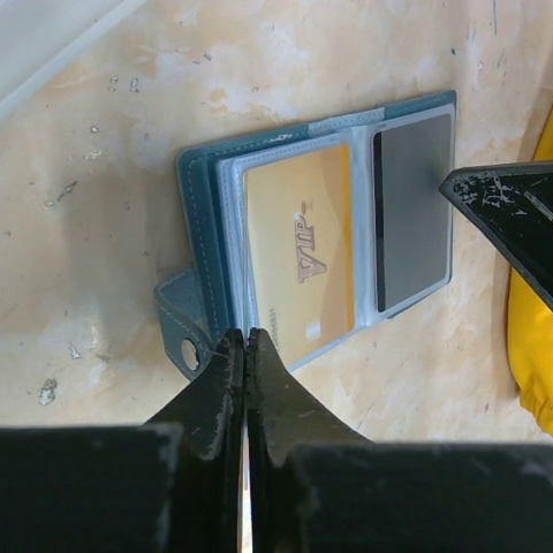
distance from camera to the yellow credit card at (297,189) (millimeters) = 188
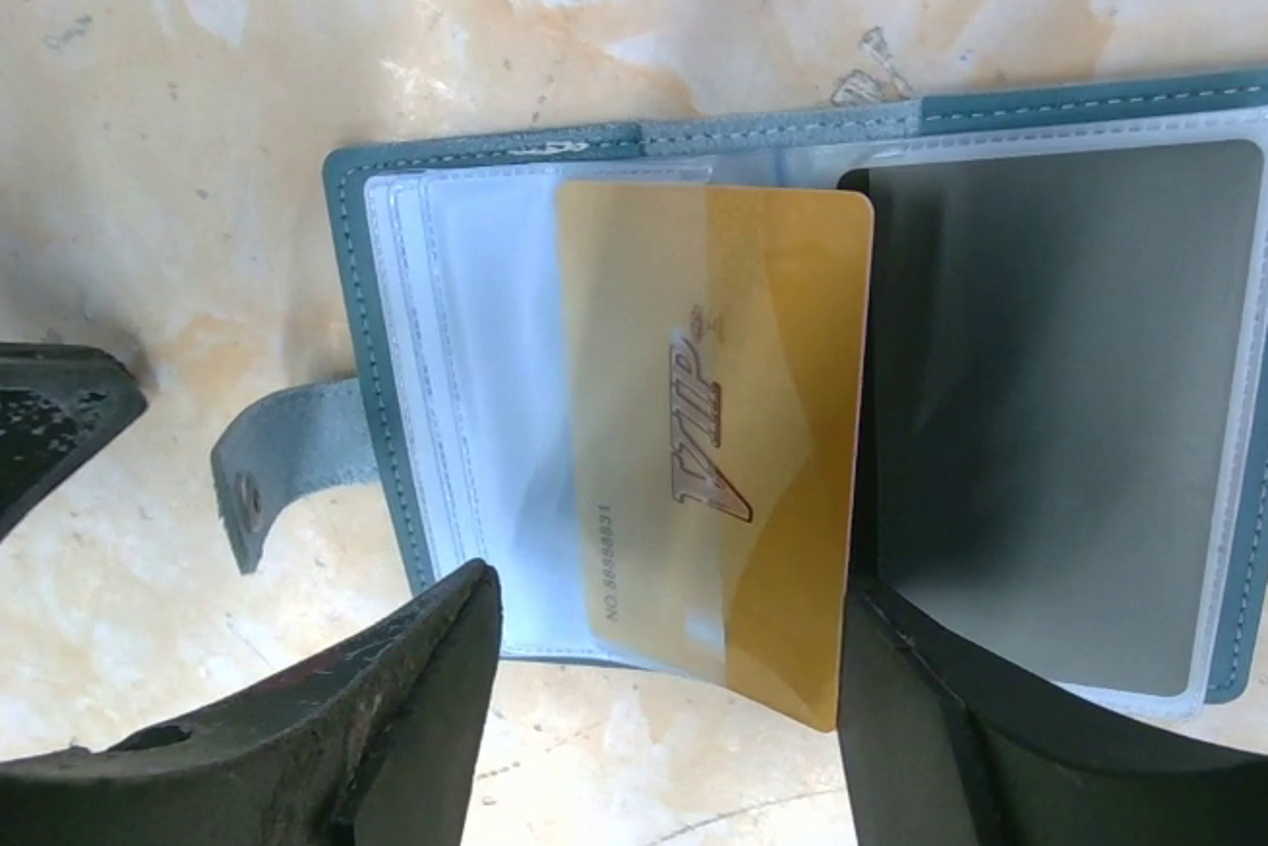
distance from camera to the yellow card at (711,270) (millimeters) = 125
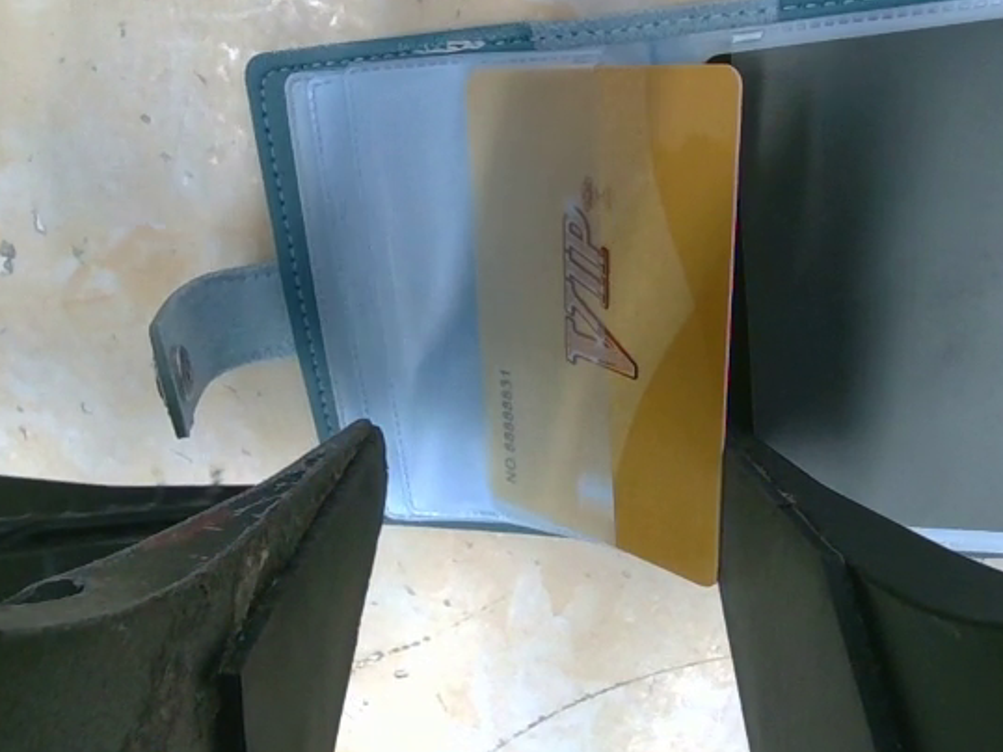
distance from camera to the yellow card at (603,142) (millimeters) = 131
